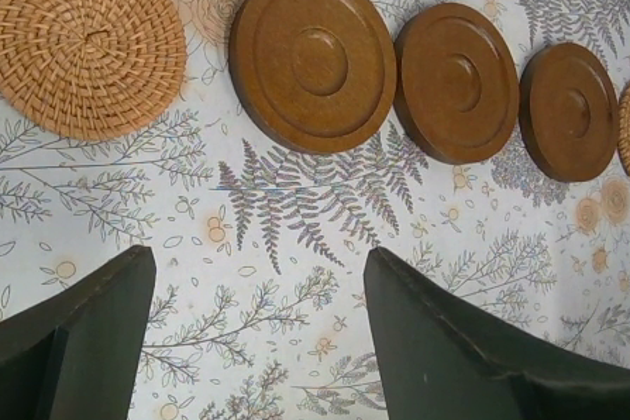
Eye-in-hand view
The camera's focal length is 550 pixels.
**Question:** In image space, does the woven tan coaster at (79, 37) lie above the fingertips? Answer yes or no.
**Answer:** yes

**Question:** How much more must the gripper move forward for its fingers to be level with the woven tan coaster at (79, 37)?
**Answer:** about 14.3 centimetres

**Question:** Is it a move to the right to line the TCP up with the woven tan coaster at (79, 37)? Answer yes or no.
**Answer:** no

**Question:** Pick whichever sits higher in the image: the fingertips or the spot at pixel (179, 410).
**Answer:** the fingertips

